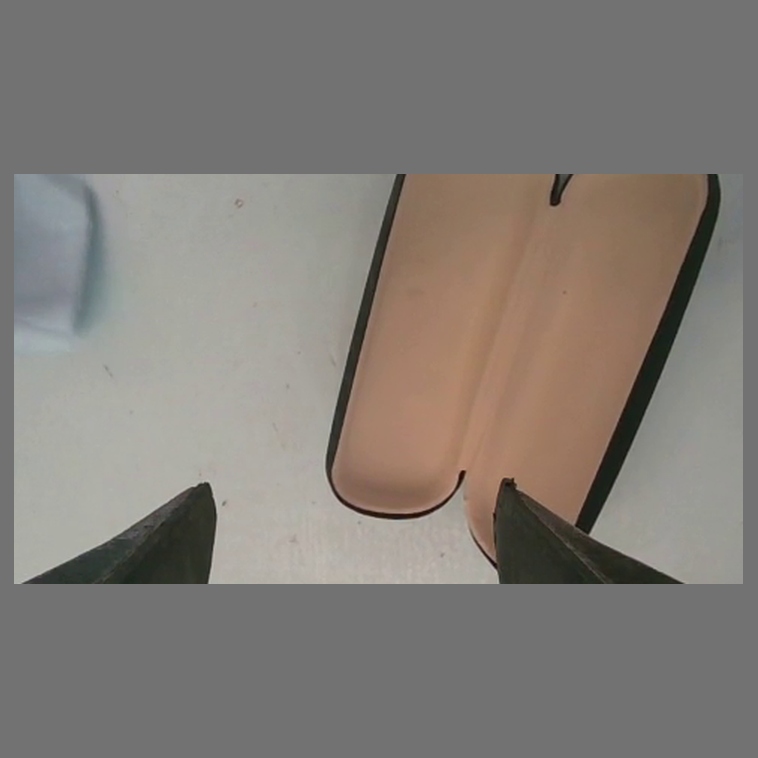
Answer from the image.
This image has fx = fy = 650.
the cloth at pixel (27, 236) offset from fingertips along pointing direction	0.219 m
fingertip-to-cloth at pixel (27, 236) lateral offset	left: 0.177 m
